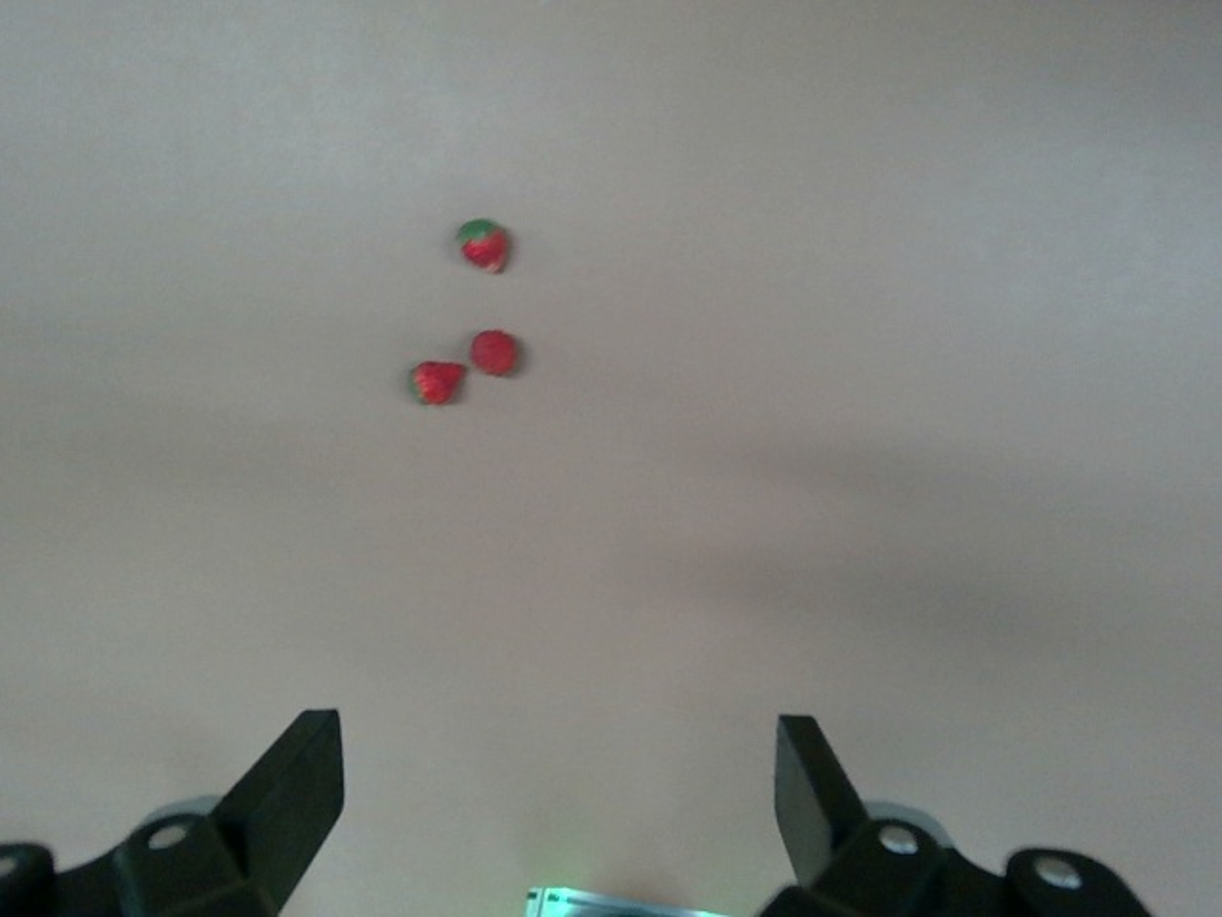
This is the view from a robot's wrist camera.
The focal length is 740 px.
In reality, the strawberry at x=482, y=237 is 3.5 centimetres wide.
